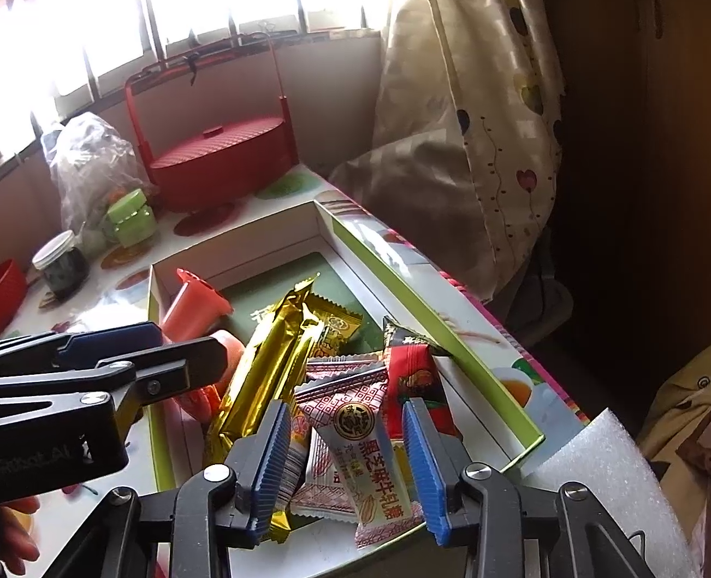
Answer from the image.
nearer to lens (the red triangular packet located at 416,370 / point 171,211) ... The red triangular packet located at 416,370.
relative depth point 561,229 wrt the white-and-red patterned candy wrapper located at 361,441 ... 57 cm.
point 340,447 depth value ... 11 cm.
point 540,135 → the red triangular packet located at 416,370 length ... 53 cm.
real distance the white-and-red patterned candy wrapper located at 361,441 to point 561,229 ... 78 cm.
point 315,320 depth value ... 18 cm.
